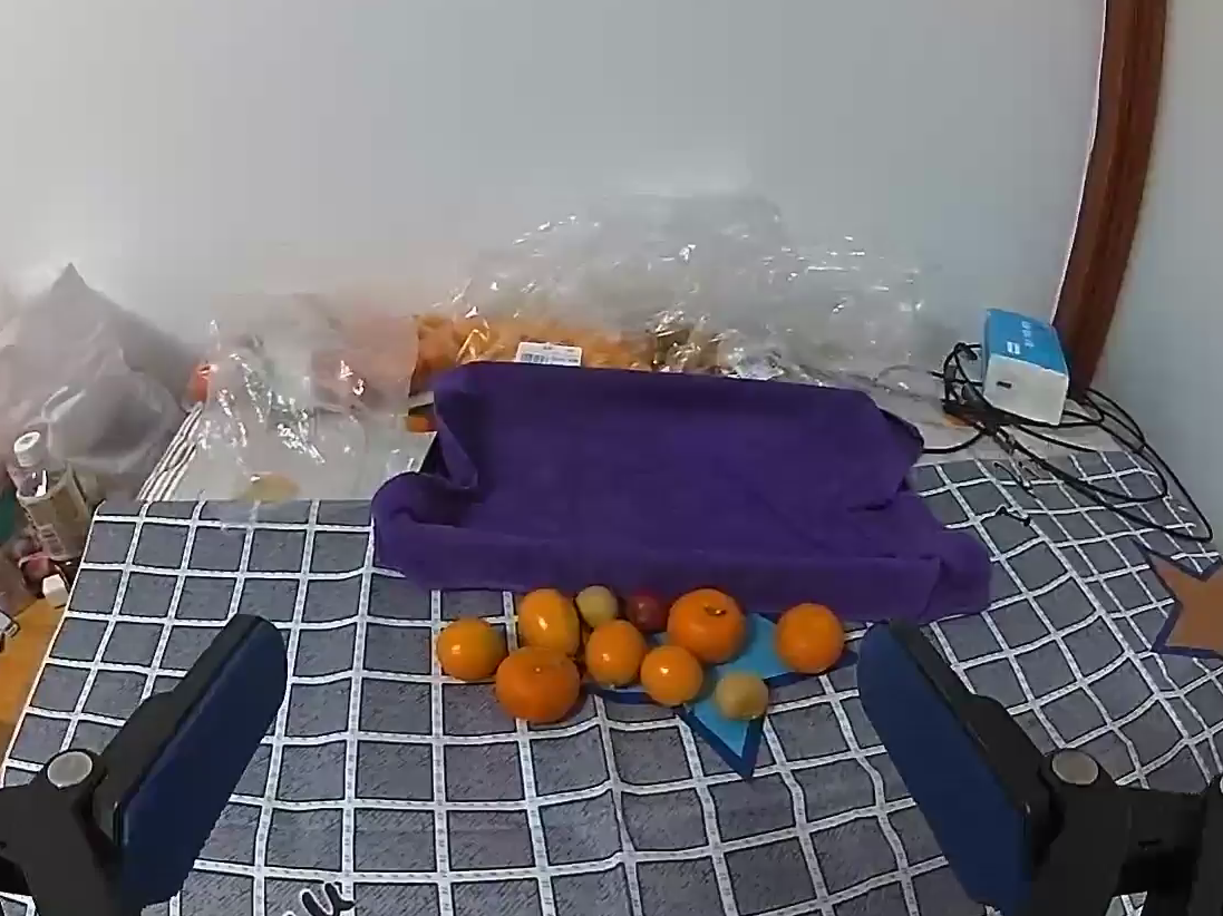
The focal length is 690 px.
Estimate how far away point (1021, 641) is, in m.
0.351
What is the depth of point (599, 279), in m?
0.611
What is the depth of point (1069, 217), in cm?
63.7
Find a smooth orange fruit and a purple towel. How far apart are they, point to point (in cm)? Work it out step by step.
Smooth orange fruit: at (706, 619), depth ~ 34.4 cm
Purple towel: at (774, 494), depth ~ 47.3 cm
Gap across the image ~ 9.0 cm
Depth gap = 47.3 - 34.4 = 12.9 cm
Distance = sqrt(gap across the image**2 + depth gap**2) = sqrt(9.0**2 + 12.9**2) = 15.7 cm
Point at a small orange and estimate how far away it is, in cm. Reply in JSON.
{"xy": [811, 639], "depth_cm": 34.1}
